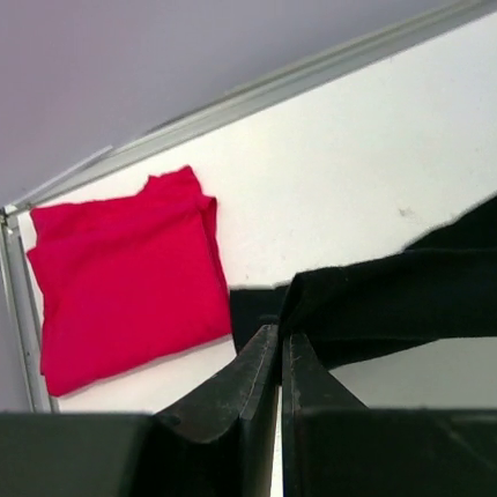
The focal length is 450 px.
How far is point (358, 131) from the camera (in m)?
0.641
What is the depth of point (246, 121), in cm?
67.2
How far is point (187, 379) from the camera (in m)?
0.520
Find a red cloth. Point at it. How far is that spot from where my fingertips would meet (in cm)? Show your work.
Where the fingertips would meet: at (282, 336), depth ≈ 14.9 cm
Red cloth: at (127, 268), depth ≈ 55.7 cm
Forward = object depth - fingertip depth = 55.7 - 14.9 = 40.8 cm
Right of the fingertips ≈ -20.6 cm
Down from the fingertips ≈ -3.7 cm
Total distance = √(forward² + right² + down²) = √(40.8² + (-20.6)² + (-3.7)²) = 45.9 cm
